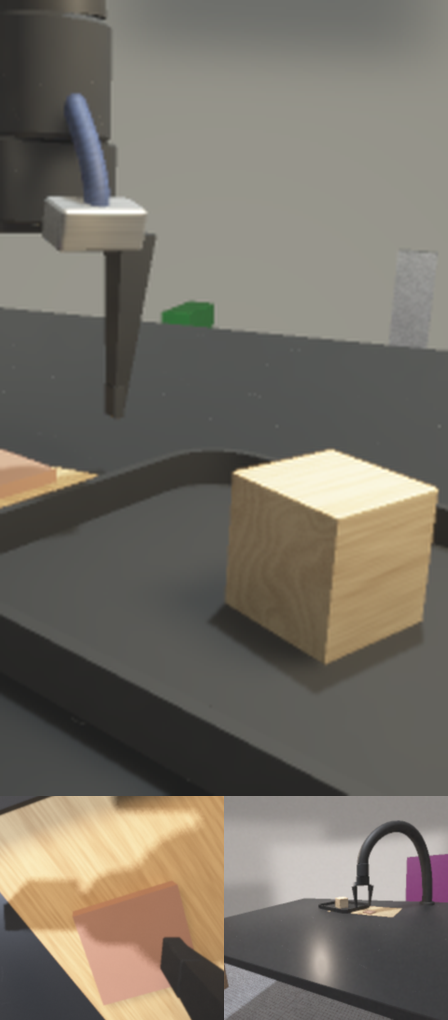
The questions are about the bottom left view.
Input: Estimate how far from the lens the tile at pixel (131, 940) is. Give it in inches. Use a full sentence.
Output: The camera depth at the tile at pixel (131, 940) is 6 inches.
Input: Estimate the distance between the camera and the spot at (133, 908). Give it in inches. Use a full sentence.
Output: Along the camera's viewing axis, the spot at (133, 908) is 6 inches out.
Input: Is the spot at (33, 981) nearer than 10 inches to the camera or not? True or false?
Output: true
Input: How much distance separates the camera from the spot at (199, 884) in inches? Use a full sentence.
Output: The spot at (199, 884) lies at roughly 6 inches from the camera.
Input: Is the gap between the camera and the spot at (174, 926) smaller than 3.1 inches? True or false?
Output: false
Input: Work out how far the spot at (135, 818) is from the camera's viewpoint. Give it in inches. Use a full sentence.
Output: From the lens, the spot at (135, 818) is about 6 inches away.
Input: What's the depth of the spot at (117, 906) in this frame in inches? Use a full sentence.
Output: The range from the camera to the spot at (117, 906) is 6 inches.
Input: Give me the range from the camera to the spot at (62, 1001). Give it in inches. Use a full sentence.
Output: Measured from the camera, the spot at (62, 1001) is 7 inches away.
